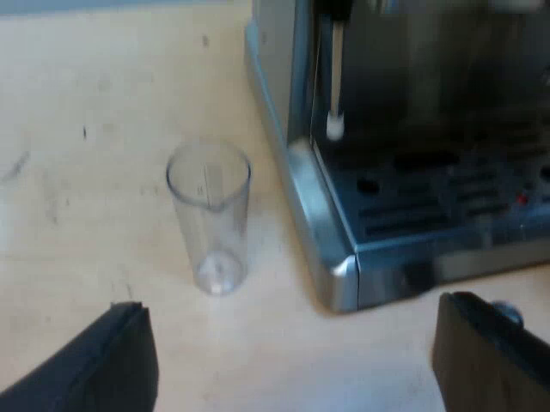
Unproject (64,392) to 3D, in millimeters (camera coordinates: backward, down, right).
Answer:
(-78, 26, -32)

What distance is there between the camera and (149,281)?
1.313 feet

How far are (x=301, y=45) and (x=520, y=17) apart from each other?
0.540 ft

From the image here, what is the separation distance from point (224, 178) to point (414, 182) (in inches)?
5.79

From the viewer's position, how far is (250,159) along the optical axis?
0.483 metres

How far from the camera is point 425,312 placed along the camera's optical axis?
39.5 centimetres

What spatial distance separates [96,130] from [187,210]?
234 mm

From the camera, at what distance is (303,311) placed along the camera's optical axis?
1.282 feet

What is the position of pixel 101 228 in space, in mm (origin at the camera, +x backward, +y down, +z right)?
(-428, 8, -147)

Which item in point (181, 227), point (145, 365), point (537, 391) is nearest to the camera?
point (537, 391)

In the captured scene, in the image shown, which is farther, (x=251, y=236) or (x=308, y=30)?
(x=251, y=236)

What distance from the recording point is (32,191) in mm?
448

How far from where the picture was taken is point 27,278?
0.397m

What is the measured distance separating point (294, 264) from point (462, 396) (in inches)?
12.19

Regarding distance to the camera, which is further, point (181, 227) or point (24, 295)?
point (24, 295)

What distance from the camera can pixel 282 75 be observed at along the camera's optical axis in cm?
40.1

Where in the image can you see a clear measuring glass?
[209, 214]

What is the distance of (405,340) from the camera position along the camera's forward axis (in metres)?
0.380
